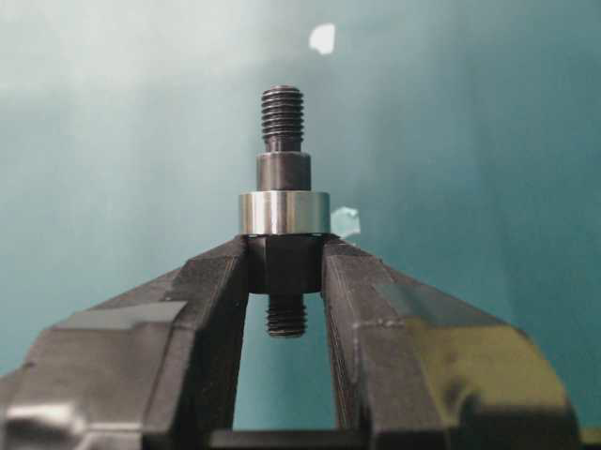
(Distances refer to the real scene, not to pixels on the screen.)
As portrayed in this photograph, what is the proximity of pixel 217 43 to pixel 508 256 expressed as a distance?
161 mm

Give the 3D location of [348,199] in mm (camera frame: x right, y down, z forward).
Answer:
(22, -14, 256)

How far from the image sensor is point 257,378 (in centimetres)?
23.6

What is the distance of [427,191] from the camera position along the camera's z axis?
0.25 m

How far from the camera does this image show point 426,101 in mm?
267

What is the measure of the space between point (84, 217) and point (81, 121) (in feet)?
0.15

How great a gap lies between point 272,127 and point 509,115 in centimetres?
14.1

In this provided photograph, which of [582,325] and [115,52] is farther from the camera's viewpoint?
[115,52]

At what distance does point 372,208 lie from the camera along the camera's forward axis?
25.4 cm

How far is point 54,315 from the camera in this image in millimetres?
251

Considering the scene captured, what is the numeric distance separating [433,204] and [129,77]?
0.15 m

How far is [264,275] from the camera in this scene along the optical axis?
0.15m

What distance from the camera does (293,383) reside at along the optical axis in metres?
0.23

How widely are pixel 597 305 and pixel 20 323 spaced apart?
0.23m

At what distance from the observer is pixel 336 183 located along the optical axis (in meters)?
0.26

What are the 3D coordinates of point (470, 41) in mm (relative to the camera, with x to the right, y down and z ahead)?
(78, -86, 274)

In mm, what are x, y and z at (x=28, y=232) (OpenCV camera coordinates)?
(-116, 0, 263)

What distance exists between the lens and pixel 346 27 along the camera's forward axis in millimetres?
280

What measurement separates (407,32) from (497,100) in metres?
0.05
